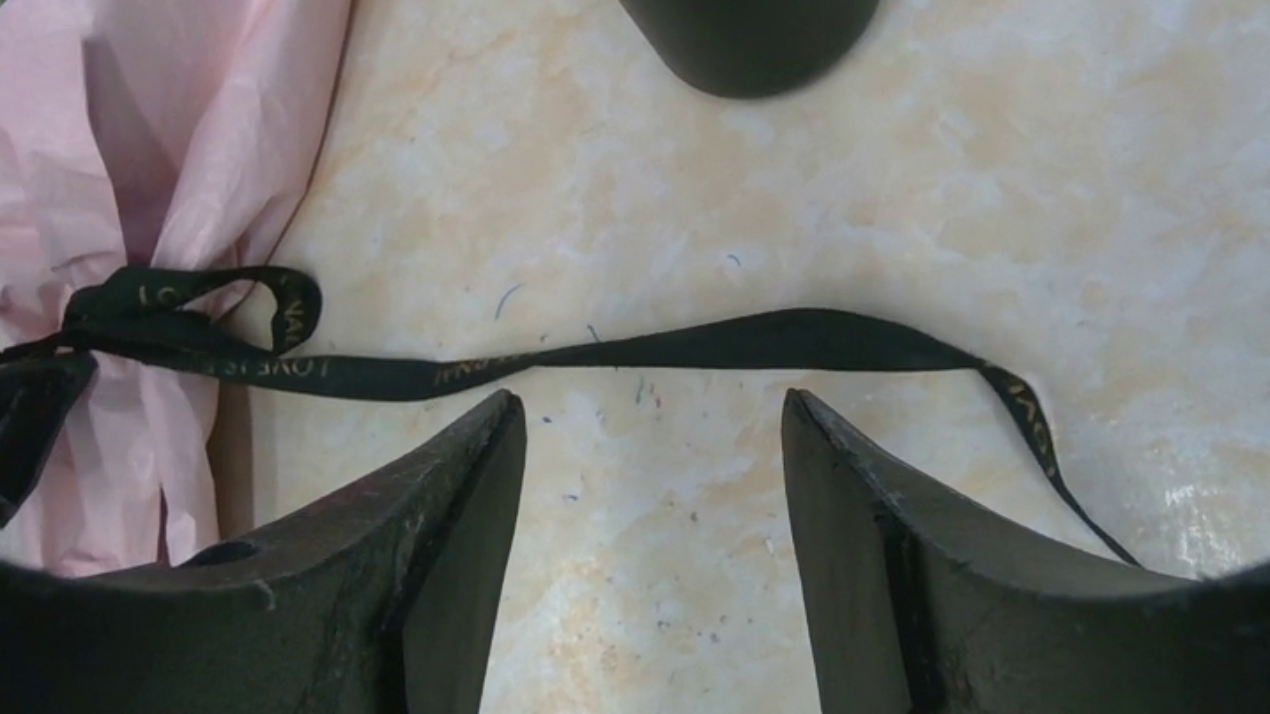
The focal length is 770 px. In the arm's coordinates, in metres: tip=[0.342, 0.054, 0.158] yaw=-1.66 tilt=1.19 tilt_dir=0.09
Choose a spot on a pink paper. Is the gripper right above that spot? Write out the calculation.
Pink paper: pixel (144, 91)
Going straight down, the gripper lands at: (820, 461)
Error right in the image ≈ -0.303 m
Error up in the image ≈ 0.181 m
Image right, in the arm's axes = (cos(yaw), sin(yaw)) = (cos(-1.66), sin(-1.66)) = (-0.089, -0.996)
Image up, in the arm's axes = (-sin(yaw), cos(yaw)) = (0.996, -0.089)
Move = error right × image right + error up × image up = -0.303 × (-0.089, -0.996) + 0.181 × (0.996, -0.089) = (0.207, 0.286) m
Target = tip + move = (0.342, 0.054) + (0.207, 0.286) = (0.549, 0.340) m
Distance to move = √(0.207² + 0.286²) = 0.353 m
Lined up (within 0.02 m)? 0.353 ≥ 0.02, so no
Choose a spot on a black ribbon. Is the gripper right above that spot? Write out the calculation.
Black ribbon: pixel (128, 320)
Going straight down, the gripper lands at: (820, 461)
Error right in the image ≈ -0.314 m
Error up in the image ≈ 0.070 m
Image right, in the arm's axes = (cos(yaw), sin(yaw)) = (cos(-1.66), sin(-1.66)) = (-0.089, -0.996)
Image up, in the arm's axes = (-sin(yaw), cos(yaw)) = (0.996, -0.089)
Move = error right × image right + error up × image up = -0.314 × (-0.089, -0.996) + 0.070 × (0.996, -0.089) = (0.098, 0.307) m
Target = tip + move = (0.342, 0.054) + (0.098, 0.307) = (0.440, 0.361) m
Distance to move = √(0.098² + 0.307²) = 0.322 m
Lined up (within 0.02 m)? 0.322 ≥ 0.02, so no
